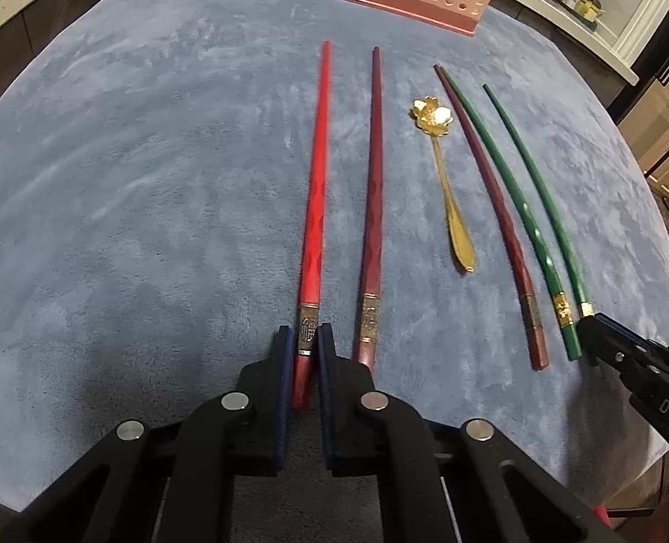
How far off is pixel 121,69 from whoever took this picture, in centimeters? 16.0 cm
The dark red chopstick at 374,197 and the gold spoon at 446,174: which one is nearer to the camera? the dark red chopstick
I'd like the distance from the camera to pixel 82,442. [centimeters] 8.9 cm
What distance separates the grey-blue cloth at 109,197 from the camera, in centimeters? 12.8 cm
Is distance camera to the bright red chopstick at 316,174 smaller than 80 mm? nope
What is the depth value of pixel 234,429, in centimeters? 7.1 cm
